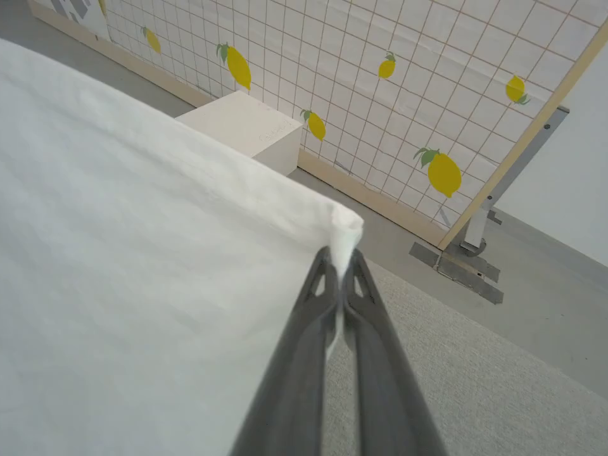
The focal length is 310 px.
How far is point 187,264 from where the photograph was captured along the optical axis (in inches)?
6.81

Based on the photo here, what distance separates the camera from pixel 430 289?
0.733 m

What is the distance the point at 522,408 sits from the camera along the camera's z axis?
222 mm

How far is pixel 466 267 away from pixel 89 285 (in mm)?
823

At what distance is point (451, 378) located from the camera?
229 millimetres

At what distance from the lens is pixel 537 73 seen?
1.585ft

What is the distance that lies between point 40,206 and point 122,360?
10.9cm

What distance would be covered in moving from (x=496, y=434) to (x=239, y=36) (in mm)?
907

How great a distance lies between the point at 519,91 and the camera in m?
0.513

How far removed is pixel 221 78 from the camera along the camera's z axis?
0.906 meters

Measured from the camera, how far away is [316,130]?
2.697ft

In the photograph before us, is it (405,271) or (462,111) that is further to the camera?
(405,271)

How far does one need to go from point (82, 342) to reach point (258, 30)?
30.74 inches

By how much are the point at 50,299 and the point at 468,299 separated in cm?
78.5

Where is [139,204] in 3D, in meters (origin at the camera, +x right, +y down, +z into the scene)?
(-0.092, -0.013, 0.180)

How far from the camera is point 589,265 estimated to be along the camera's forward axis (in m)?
0.798

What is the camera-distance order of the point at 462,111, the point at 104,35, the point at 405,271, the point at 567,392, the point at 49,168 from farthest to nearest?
the point at 104,35 → the point at 405,271 → the point at 462,111 → the point at 567,392 → the point at 49,168

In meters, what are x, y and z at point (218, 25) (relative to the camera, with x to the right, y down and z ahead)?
(-0.217, -0.518, 0.801)

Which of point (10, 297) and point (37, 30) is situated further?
point (37, 30)

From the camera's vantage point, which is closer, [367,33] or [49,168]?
[49,168]

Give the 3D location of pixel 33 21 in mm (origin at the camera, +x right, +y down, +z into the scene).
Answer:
(-1138, -866, 1310)

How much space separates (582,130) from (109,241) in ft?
2.934

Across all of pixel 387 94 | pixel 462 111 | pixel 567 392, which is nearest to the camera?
pixel 567 392
